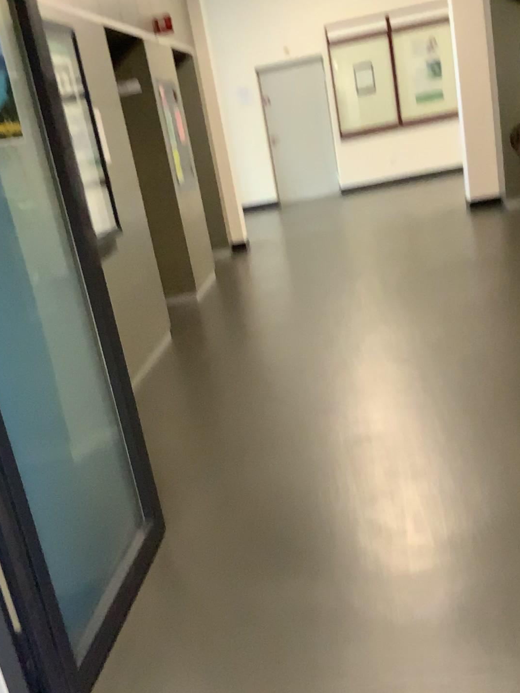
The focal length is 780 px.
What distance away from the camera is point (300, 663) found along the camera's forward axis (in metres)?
2.00

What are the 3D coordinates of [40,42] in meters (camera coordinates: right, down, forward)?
(-0.64, -0.89, 2.33)

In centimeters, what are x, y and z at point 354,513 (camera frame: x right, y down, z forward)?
(33, 58, 270)

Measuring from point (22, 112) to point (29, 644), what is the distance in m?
1.45

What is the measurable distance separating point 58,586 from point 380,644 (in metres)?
0.87

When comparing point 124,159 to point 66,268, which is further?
point 124,159

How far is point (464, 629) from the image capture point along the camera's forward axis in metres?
2.01

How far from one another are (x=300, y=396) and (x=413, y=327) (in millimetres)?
1130

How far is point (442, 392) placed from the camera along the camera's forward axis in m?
3.62

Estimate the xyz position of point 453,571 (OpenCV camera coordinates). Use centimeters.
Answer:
(57, 66, 227)

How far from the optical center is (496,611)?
6.75ft

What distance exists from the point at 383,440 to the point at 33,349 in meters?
1.65

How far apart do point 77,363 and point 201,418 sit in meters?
1.56

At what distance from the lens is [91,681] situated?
6.73 feet

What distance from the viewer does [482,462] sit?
9.47 feet

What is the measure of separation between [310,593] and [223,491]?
0.83 metres

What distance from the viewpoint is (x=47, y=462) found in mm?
2081

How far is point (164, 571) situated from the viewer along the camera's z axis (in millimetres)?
2549

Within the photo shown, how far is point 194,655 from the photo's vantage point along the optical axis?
2.10 meters
